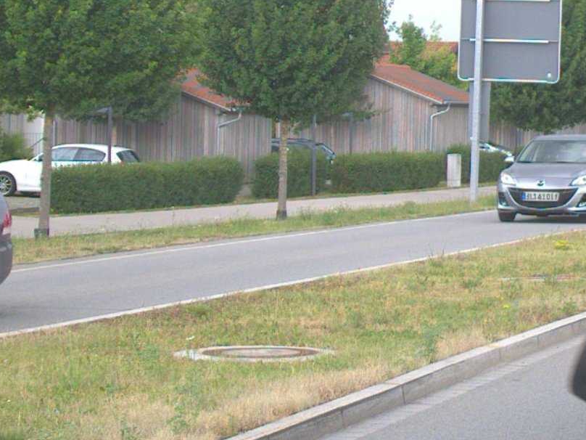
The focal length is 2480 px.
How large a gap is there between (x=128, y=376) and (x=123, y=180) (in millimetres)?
41178

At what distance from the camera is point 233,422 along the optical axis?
37.8 feet

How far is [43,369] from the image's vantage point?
14.7m

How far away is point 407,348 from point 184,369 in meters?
1.97

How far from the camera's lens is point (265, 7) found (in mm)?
49741

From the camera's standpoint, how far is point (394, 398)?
13.0 meters

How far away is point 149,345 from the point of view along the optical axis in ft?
53.5

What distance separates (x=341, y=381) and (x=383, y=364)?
4.74ft

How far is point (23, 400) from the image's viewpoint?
12892 millimetres

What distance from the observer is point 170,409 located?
12.5 metres

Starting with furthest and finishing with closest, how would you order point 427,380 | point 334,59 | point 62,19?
point 334,59 > point 62,19 > point 427,380

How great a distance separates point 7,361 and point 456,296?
6.17 m

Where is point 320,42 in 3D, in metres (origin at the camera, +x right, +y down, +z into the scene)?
(0.55, -3.49, 49.24)

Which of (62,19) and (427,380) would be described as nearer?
(427,380)

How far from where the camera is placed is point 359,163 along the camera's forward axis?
242 feet

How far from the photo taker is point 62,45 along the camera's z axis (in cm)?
3815

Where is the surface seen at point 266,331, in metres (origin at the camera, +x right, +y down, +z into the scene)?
(-0.18, 0.78, 17.51)

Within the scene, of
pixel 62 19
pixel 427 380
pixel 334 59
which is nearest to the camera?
pixel 427 380

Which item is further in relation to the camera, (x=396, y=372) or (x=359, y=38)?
(x=359, y=38)

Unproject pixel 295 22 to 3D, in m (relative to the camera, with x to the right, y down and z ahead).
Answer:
(0.05, -3.89, 49.26)

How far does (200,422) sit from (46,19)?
2714 cm

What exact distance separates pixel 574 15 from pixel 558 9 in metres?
0.42

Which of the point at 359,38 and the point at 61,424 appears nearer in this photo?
the point at 61,424
